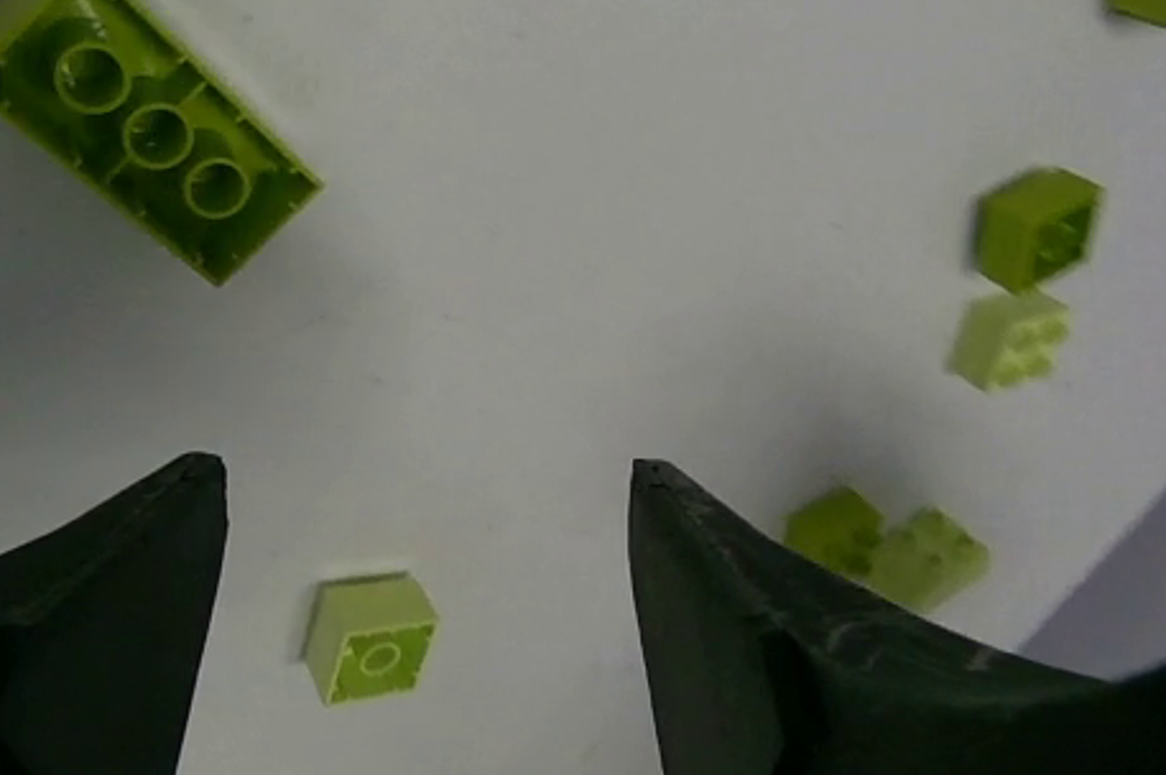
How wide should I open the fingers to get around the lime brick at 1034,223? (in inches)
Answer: 1.6 in.
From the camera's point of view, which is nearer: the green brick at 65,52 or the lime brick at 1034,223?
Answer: The green brick.
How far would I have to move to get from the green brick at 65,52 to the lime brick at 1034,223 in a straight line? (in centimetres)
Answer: 30.3 cm.
